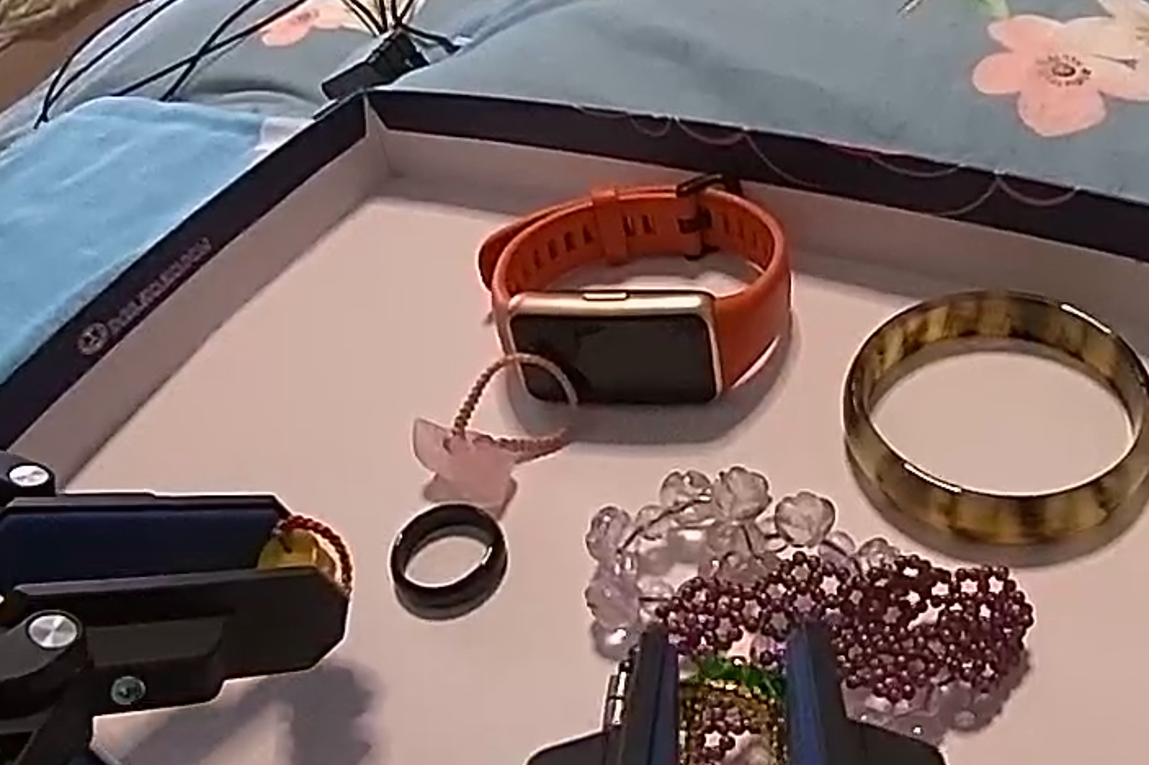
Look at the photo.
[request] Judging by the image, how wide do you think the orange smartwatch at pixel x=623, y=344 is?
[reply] about 60 millimetres
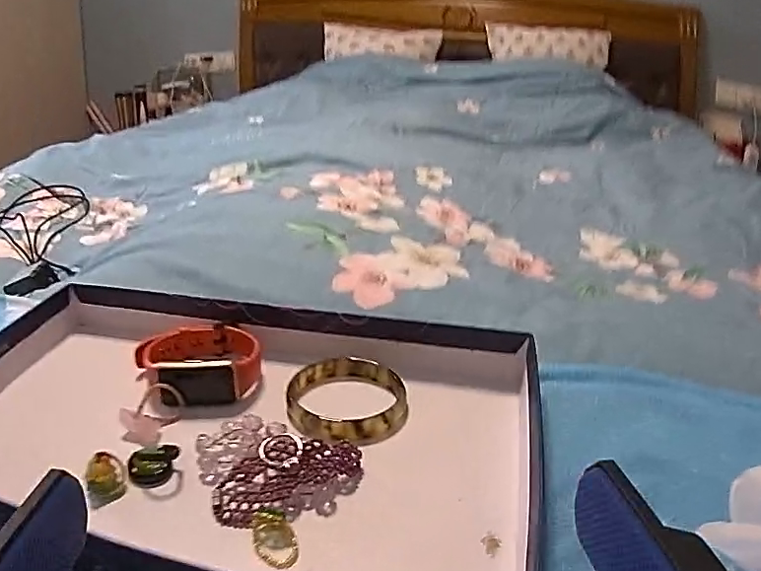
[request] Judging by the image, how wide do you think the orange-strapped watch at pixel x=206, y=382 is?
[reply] about 61 millimetres
